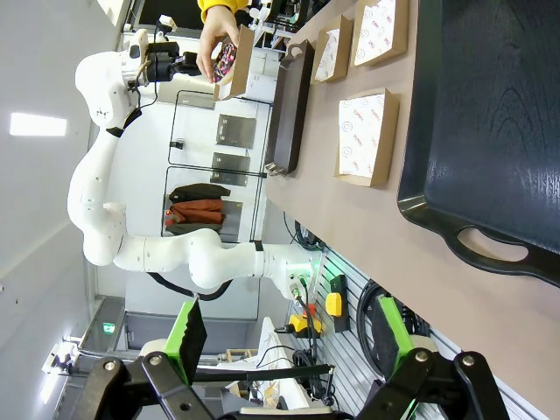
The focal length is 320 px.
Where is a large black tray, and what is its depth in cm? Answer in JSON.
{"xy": [481, 170], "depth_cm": 27.3}
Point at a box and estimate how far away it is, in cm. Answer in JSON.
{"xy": [364, 152], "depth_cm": 49.6}
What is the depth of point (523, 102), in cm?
21.8
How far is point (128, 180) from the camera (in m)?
3.960
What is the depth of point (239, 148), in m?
4.314
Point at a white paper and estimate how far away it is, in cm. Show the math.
Position in the image: (360, 115)
Opposite edges: (355, 174), (362, 97)
Size in the image = sqrt((362 - 355)**2 + (174 - 97)**2) = 77 px
True size ~ 13.0 cm
Depth = focal length * true size / size in the image = 320 * 13.0 / 77 = 54.0 cm
